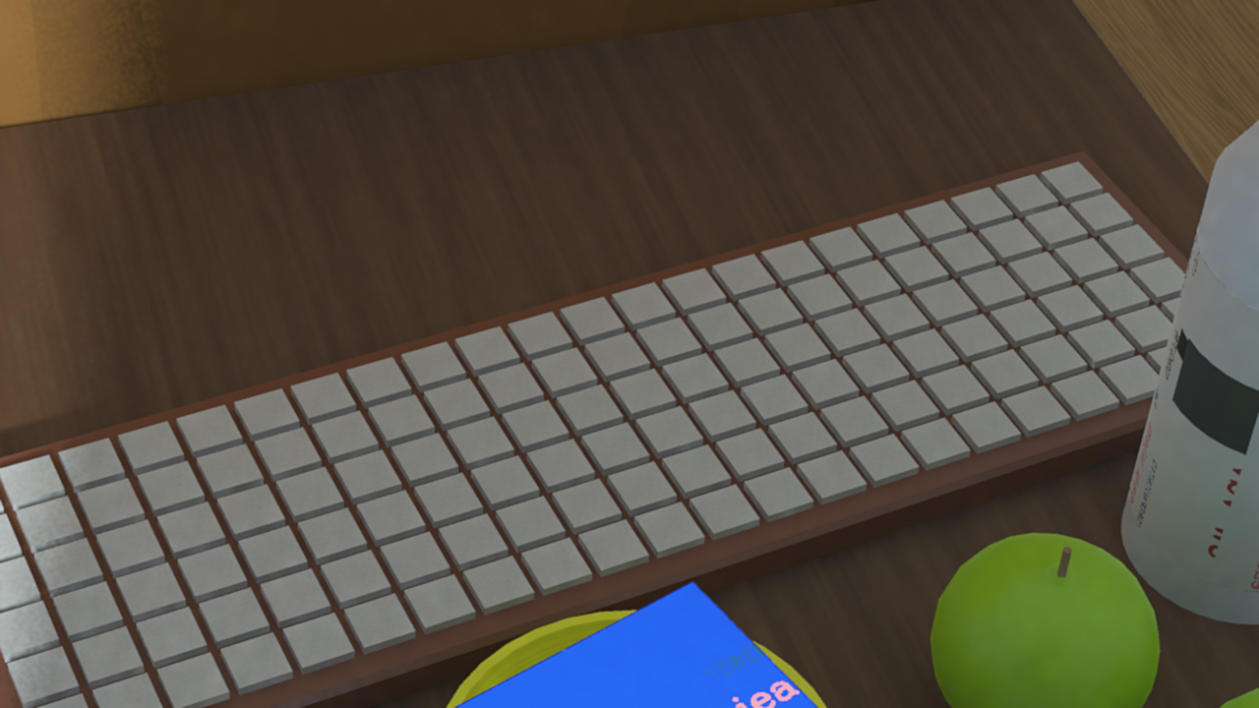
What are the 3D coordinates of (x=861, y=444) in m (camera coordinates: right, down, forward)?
(0.073, 0.029, 0.818)

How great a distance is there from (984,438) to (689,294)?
0.113 metres

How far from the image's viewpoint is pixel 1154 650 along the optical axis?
0.728 metres

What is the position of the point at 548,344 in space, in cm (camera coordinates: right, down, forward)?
(-2.7, -0.3, 84.5)

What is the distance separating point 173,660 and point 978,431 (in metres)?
0.264

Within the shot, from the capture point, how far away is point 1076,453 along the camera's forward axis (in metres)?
0.830

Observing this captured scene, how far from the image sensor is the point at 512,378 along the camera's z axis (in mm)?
833

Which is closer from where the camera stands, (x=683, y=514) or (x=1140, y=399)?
(x=683, y=514)

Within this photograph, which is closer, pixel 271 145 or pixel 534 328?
pixel 534 328

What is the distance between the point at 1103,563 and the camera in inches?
28.77

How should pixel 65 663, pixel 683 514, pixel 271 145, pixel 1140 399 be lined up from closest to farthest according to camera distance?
pixel 65 663 < pixel 683 514 < pixel 1140 399 < pixel 271 145

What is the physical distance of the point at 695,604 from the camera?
16.18 inches

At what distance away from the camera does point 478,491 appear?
79.9cm

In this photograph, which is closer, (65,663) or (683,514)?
(65,663)

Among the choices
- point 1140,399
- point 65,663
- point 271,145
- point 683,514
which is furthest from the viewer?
point 271,145

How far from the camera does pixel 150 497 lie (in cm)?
78.6

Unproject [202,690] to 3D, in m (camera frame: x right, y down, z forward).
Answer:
(-0.121, 0.095, 0.732)

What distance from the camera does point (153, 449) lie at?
0.801 meters

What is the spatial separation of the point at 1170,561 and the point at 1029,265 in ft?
0.451

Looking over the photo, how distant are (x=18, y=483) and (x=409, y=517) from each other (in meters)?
0.120

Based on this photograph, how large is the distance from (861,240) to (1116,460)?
0.119 meters

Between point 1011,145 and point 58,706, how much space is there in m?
0.424

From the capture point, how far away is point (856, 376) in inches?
33.21
